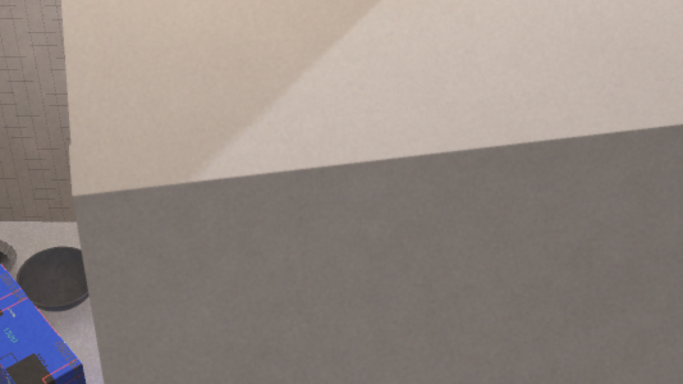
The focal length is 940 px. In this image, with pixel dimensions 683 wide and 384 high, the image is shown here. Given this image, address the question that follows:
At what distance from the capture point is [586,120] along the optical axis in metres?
0.231

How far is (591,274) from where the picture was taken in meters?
0.265

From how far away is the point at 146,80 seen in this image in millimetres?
233

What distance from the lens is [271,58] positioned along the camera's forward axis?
0.244 m

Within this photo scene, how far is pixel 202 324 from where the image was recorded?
23.9 cm

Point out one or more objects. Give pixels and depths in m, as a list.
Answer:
- bowl (54, 279): 1.195 m
- box (28, 383): 0.840 m

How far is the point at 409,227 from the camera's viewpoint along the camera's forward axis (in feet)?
0.765

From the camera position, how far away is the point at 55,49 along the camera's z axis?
4.150ft
